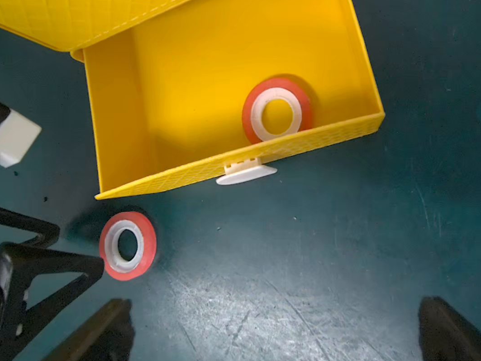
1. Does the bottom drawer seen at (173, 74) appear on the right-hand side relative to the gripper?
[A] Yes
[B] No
B
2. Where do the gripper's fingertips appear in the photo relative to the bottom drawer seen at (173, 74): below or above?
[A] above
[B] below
B
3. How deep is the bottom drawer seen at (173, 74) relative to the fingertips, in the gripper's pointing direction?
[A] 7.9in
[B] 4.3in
A
